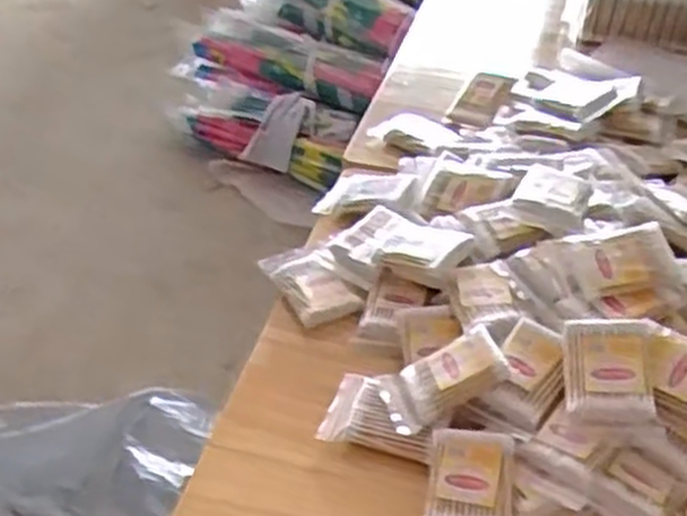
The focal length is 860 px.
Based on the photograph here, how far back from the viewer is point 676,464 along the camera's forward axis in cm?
55.9

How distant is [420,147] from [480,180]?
152mm

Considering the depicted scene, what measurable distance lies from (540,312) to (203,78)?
1.397 meters

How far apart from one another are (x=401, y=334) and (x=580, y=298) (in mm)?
133

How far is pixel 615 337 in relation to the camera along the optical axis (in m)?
0.583

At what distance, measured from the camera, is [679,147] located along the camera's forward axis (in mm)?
850

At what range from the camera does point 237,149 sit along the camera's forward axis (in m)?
1.720

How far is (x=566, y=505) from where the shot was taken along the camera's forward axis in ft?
1.756

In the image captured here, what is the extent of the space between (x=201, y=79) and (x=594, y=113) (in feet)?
3.926

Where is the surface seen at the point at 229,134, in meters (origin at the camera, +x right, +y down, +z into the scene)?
(-0.227, -0.248, 1.728)

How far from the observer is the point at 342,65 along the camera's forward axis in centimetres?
173.9

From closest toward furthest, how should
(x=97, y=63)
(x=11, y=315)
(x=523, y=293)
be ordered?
(x=523, y=293) < (x=11, y=315) < (x=97, y=63)

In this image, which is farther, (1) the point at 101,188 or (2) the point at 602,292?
(1) the point at 101,188

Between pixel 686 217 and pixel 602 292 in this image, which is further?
pixel 686 217

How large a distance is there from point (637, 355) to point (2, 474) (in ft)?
2.866

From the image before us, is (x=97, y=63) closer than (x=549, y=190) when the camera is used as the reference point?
No

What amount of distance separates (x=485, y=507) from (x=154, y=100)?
142.2 centimetres

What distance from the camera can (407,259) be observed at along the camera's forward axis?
685 millimetres

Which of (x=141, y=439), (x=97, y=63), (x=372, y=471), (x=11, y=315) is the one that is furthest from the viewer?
(x=97, y=63)

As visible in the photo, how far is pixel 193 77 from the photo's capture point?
188.6 centimetres

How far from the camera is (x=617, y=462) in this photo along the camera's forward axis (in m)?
0.574

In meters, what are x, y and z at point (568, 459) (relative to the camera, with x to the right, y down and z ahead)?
(0.143, 0.128, 0.553)

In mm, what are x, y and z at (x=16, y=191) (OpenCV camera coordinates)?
(-612, -124, 1604)
